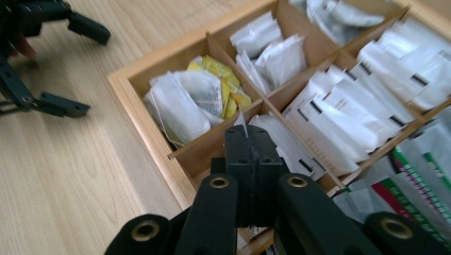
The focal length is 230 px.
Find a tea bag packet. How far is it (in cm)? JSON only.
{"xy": [261, 33], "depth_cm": 19.0}
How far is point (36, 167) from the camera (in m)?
0.217
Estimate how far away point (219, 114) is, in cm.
16.7
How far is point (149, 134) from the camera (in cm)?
14.4
